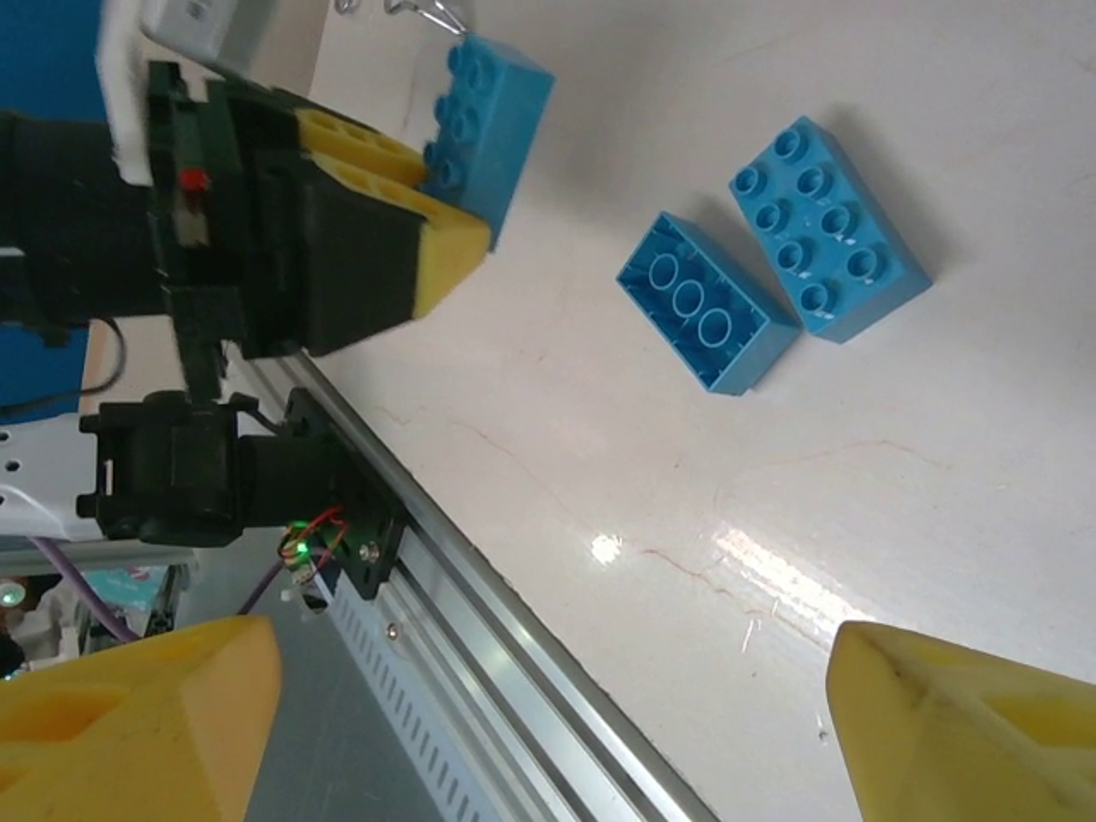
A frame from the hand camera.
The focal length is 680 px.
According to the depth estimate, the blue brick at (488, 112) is 21.0 centimeters from the camera.
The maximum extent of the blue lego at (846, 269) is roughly 6.6 centimeters.
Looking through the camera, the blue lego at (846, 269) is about 18.9 centimeters away.
